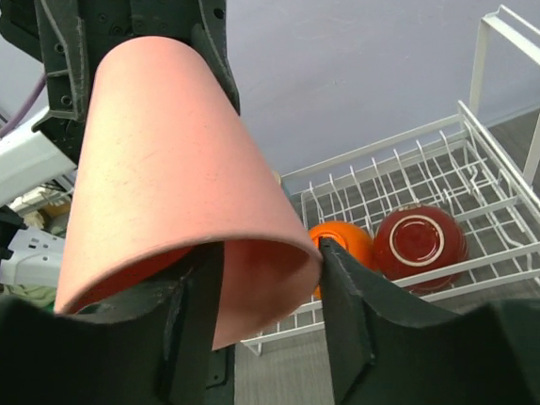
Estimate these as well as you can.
**Estimate the real-world distance between the point at column 520, row 85 and the point at column 214, row 231. (in millimeters) A rough figure will do. Number only.**
800

**Does the point at column 520, row 85 appear closer to the camera than the point at column 250, row 229 in this picture?**
no

**How far into the scene is the point at column 214, row 231, counting from the camera? (in millimeters) A rough figure will do. Number only.**
93

